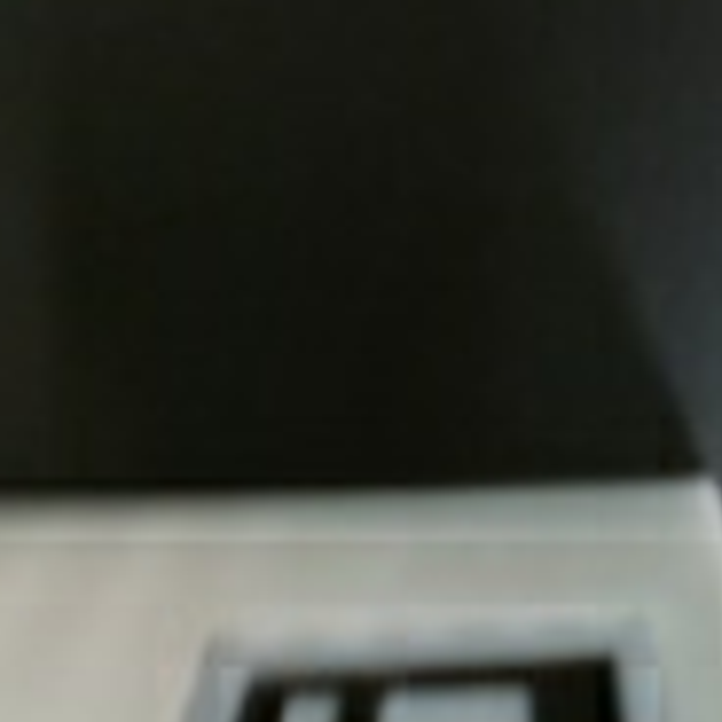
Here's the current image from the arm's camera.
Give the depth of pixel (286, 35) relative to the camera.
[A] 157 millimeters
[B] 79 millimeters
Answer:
B
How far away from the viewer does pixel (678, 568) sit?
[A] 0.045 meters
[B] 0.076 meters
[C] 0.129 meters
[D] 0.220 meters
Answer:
B
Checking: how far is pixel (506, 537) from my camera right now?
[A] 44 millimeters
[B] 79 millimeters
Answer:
B
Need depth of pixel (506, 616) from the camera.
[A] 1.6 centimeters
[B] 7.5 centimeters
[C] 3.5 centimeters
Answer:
B
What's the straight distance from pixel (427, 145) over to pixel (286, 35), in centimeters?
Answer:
0.9 centimeters.
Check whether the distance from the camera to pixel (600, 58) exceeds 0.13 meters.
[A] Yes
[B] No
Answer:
B
